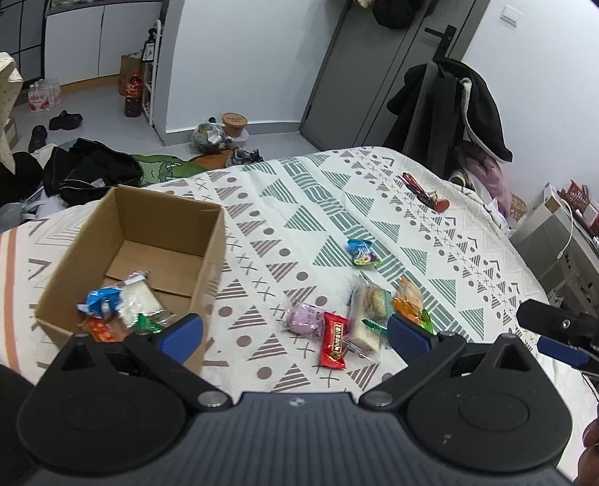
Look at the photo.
Distance of the orange pack at <408, 299> from the lens?
The depth of the orange pack at <408, 299> is 36.1cm.
Distance of the purple pack at <305, 318> from the lens?
The depth of the purple pack at <305, 318> is 33.4cm.
Distance of the black coat at <462, 108> from the lens?
The depth of the black coat at <462, 108> is 74.1cm.
Distance of the red bar at <334, 341> from the lens?
The depth of the red bar at <334, 341> is 32.2cm.
Distance of the blue-green pack at <361, 252> from the lens?
The depth of the blue-green pack at <361, 252> is 45.2cm.
Distance of the spot at <285, 480> from the lens?
The depth of the spot at <285, 480> is 3.6cm.
Which object has the greater depth, the floor at <112, 129> or the cracker pack at <369, 310>?
Checking the floor at <112, 129> against the cracker pack at <369, 310>, the farther from the camera turns out to be the floor.
